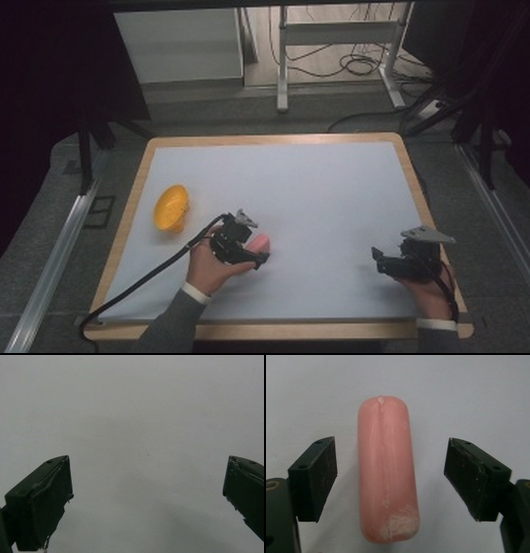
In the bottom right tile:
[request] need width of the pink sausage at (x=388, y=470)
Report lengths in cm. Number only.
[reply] 2.9
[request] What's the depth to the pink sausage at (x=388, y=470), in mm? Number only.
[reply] 89
